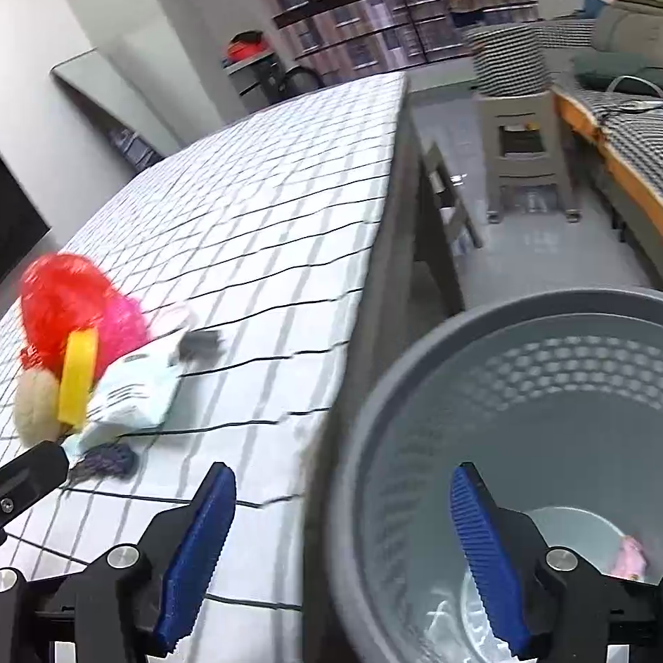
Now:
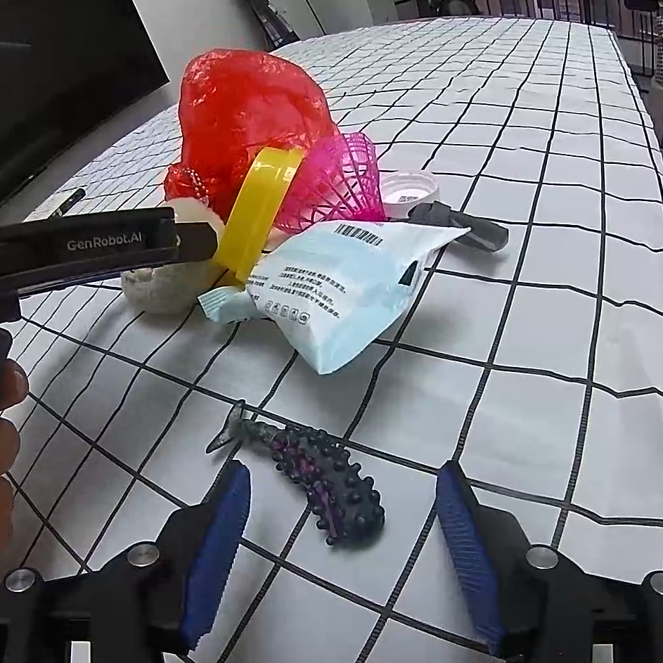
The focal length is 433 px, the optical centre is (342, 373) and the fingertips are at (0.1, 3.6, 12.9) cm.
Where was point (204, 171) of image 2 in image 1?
[42, 349]
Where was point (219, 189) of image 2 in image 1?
[53, 360]
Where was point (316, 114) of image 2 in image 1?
[105, 296]
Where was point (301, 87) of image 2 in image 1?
[94, 280]
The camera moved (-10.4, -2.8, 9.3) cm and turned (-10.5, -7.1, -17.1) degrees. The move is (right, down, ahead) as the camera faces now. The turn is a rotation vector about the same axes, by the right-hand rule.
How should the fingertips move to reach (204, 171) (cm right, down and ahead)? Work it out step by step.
In image 1: (42, 349)
Lens distortion: too large to triangulate
Depth ~ 20.8 cm
Right of the camera ~ -7.5 cm
Down from the camera ~ -11.0 cm
From the fingertips = (right, down, depth) - fingertips = (-7.5, -11.0, 20.8) - (0.1, 3.6, 12.9) = (-7.6, -14.6, 7.9) cm
Between the fingers? no
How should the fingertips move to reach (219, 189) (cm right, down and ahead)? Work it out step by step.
In image 1: (53, 360)
Lens distortion: too large to triangulate
Depth ~ 21.1 cm
Right of the camera ~ -6.6 cm
Down from the camera ~ -9.9 cm
From the fingertips = (right, down, depth) - fingertips = (-6.6, -9.9, 21.1) - (0.1, 3.6, 12.9) = (-6.7, -13.5, 8.2) cm
Between the fingers? no
